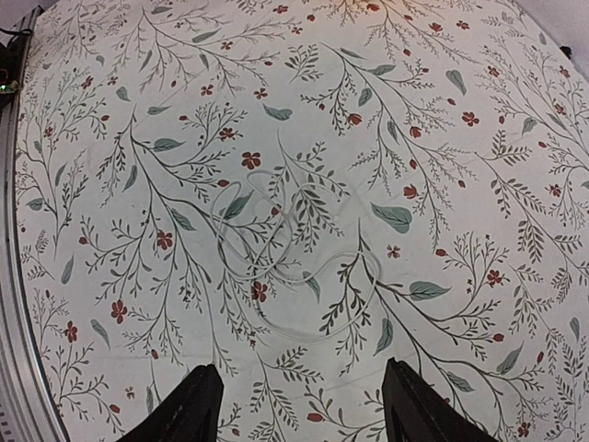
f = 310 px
<question>Which object lies further away from the lens, the spot at pixel <88, 390> or the spot at pixel <508, 97>?</question>
<answer>Between the spot at pixel <508, 97> and the spot at pixel <88, 390>, the one that lies farther from the camera is the spot at pixel <508, 97>.</answer>
<question>What depth does the camera see the spot at pixel <118, 244> at?</question>
<answer>From where the picture was taken, the spot at pixel <118, 244> is about 0.241 m away.</answer>
<question>Quick one: depth of the spot at pixel <127, 428>?</question>
<answer>The spot at pixel <127, 428> sits 0.197 m from the camera.</answer>
